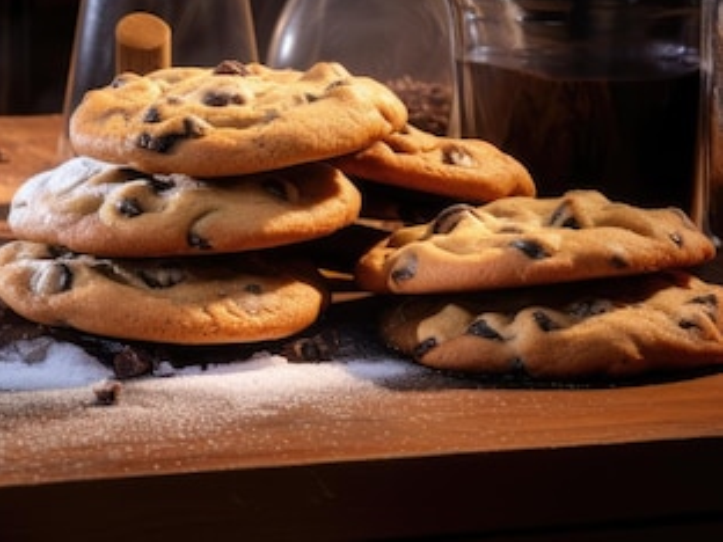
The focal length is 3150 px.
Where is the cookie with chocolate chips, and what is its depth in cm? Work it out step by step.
Position in the image: (531, 246)
Opposite edges: (360, 260), (703, 232)
Apparent span = sqrt((703 - 360)**2 + (260 - 232)**2) = 344 px
True span ~ 8.9 cm
Distance from the camera = focal length * true span / apparent span = 3150 * 8.9 / 344 = 81.5 cm
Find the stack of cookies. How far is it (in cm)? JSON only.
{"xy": [193, 202], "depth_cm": 81.2}
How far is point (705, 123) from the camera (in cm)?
88.8
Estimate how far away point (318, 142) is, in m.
0.81
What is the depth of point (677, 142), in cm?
89.3
